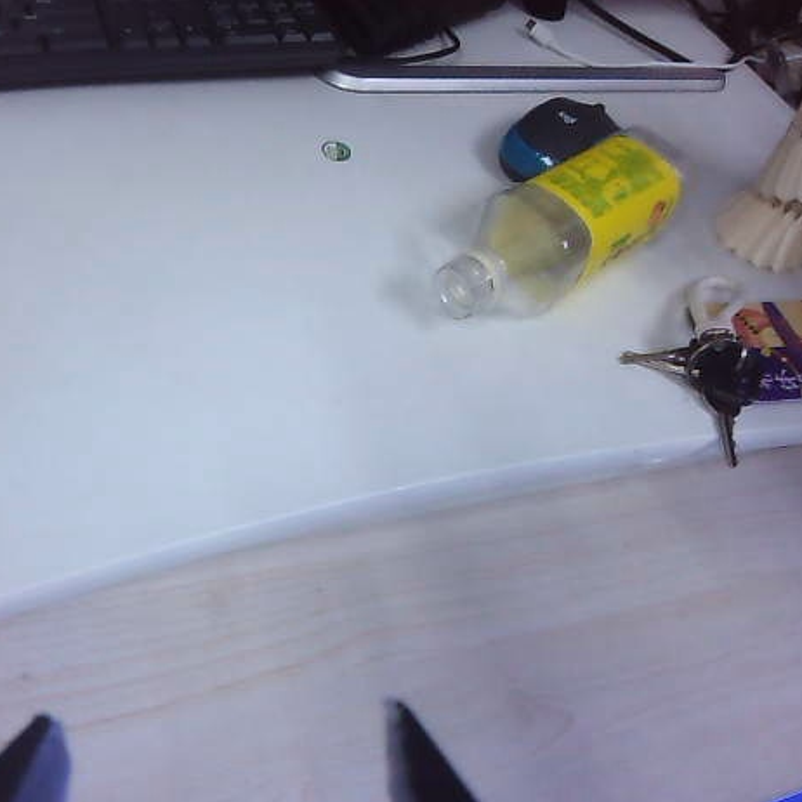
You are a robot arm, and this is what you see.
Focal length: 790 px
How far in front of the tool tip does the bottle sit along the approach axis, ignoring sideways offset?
about 32.5 cm

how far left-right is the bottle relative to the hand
right 13.3 cm

